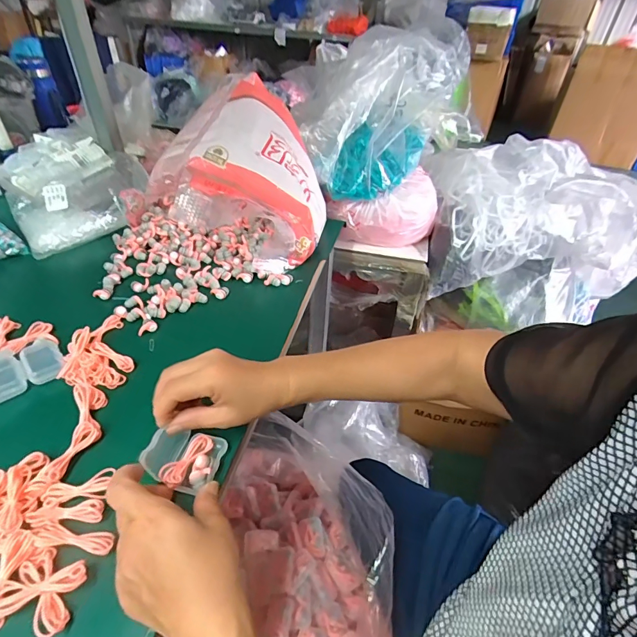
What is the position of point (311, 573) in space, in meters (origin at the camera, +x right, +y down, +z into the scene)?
(-0.010, 0.358, 0.550)

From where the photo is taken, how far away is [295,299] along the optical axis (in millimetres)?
589

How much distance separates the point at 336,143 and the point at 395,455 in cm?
67.1

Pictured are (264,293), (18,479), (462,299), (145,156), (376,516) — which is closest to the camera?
(18,479)

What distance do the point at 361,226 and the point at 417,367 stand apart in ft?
1.452

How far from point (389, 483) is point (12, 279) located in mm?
665

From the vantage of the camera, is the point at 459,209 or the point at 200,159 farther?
the point at 459,209

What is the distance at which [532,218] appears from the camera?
77.7 centimetres

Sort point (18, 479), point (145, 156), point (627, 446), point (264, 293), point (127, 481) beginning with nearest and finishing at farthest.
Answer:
point (627, 446) → point (127, 481) → point (18, 479) → point (264, 293) → point (145, 156)

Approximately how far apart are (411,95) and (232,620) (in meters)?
0.841

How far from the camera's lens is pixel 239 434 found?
0.379 metres

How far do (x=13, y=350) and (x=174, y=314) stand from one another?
179 mm

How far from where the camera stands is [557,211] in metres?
0.760

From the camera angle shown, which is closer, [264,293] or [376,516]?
[376,516]

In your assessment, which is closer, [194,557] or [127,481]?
[194,557]

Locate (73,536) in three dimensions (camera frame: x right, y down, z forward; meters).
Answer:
(-0.189, 0.168, 0.302)

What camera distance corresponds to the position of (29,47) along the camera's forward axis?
167.3cm

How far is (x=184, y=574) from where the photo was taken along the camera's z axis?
0.248 meters

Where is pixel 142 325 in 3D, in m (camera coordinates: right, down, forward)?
(-0.221, 0.008, 0.491)

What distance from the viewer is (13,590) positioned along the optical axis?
271 mm

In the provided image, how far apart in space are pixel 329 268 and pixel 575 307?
1.910ft

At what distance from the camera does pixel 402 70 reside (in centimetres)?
73.1

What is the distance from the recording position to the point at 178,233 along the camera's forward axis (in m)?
0.627
